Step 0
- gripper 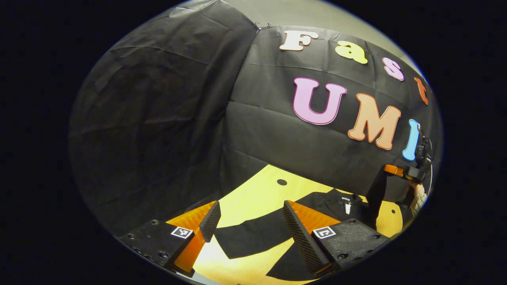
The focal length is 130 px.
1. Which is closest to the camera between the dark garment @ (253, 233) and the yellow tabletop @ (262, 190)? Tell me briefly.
The dark garment, I think.
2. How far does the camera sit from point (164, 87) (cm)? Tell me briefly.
Close to 39.7 cm.
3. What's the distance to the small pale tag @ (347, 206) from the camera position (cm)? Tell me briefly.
Approximately 38.5 cm.
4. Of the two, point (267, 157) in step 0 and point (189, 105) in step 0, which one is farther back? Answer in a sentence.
It would be point (267, 157) in step 0.
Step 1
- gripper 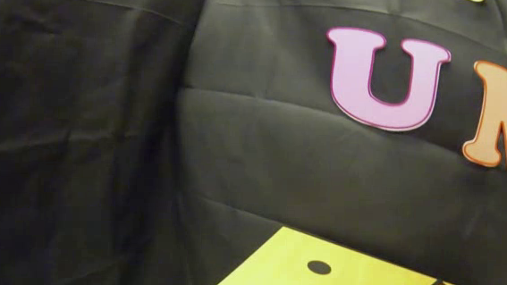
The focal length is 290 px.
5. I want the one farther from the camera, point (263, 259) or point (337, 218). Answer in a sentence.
I'd go with point (337, 218).
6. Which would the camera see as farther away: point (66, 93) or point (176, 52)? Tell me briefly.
Looks like point (176, 52).
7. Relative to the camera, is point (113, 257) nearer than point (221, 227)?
yes
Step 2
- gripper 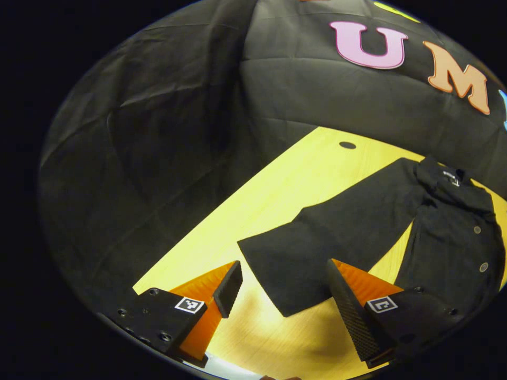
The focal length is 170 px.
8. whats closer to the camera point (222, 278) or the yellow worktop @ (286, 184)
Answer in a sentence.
Point (222, 278) is in front.
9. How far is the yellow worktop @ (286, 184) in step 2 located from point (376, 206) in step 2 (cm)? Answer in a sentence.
I get 16.6 cm.
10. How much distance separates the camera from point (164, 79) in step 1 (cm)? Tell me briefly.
76.4 cm or so.
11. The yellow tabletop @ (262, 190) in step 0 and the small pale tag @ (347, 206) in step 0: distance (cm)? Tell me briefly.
Just about 43.0 cm.
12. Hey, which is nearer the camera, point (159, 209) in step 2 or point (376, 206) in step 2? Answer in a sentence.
Point (376, 206) in step 2 sits closer.
